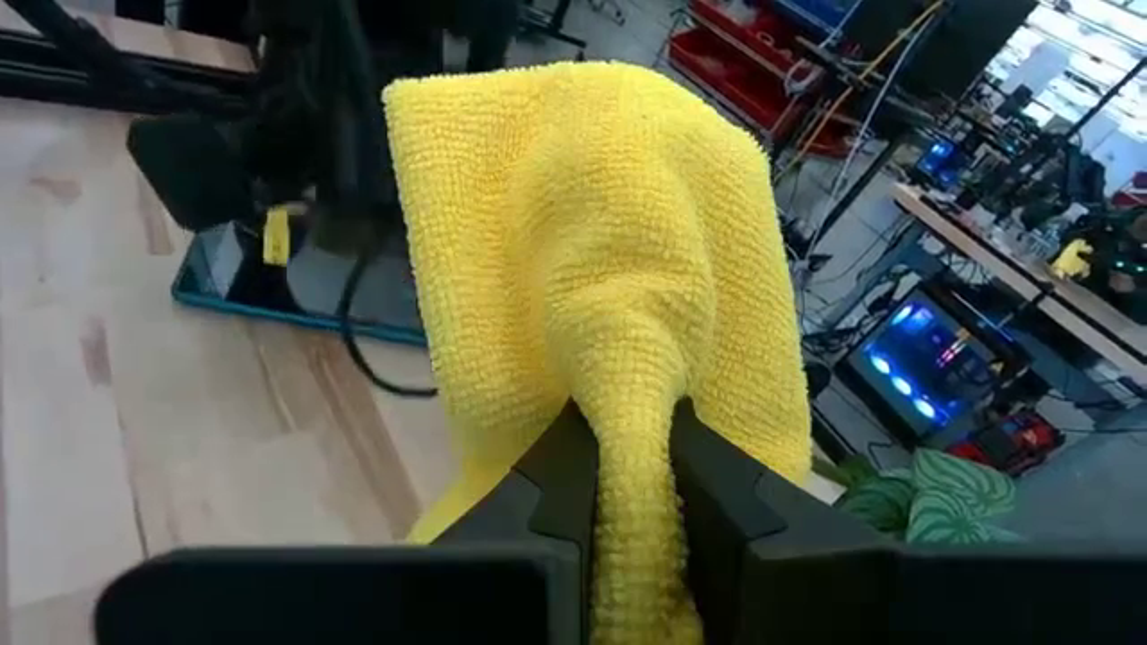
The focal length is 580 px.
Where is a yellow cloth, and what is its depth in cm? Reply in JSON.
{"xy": [603, 276], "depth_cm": 9.8}
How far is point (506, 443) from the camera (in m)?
0.101
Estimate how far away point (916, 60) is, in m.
1.823
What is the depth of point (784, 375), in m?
0.110
